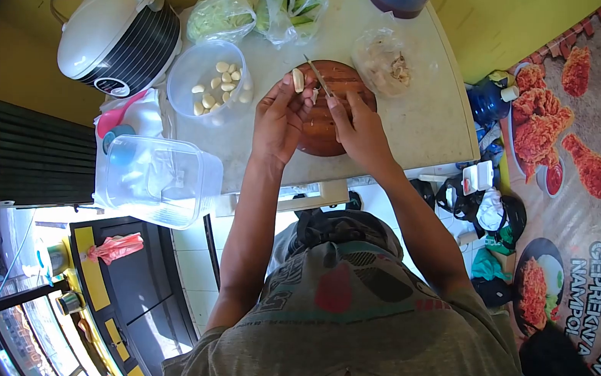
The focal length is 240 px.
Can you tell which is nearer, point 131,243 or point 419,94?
point 419,94

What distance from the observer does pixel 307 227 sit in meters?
0.466

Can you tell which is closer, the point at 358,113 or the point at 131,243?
the point at 358,113

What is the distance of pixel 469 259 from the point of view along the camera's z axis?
4.308 ft

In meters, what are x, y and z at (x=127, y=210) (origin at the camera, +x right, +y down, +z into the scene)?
(-0.473, 0.067, 0.513)

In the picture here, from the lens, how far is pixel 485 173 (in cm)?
114.7

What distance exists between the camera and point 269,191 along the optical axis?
33.8cm

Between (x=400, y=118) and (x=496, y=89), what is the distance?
3.846ft

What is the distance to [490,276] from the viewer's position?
43.14 inches

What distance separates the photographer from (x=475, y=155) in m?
0.415

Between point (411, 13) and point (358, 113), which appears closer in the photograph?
point (358, 113)

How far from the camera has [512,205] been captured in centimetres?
102.7

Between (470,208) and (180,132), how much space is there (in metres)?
1.465

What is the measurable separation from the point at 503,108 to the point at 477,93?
19.5 centimetres

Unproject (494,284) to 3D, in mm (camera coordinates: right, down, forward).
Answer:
(1285, 676, 1076)

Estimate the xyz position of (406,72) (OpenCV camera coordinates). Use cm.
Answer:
(21.9, -23.8, 40.9)

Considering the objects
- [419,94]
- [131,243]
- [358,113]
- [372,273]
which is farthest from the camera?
[131,243]

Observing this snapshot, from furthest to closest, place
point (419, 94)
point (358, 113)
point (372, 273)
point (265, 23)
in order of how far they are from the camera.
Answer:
point (419, 94), point (265, 23), point (358, 113), point (372, 273)

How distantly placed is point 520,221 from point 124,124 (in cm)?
191.6

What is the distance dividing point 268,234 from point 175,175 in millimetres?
248

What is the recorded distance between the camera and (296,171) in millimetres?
438

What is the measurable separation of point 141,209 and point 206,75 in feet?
1.183

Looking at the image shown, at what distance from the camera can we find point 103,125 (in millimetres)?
431
